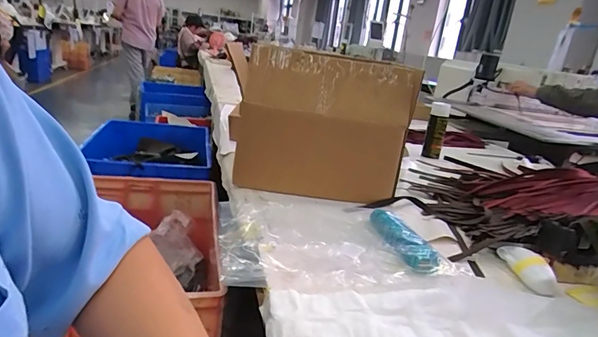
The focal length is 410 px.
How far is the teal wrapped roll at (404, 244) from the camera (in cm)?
74.0
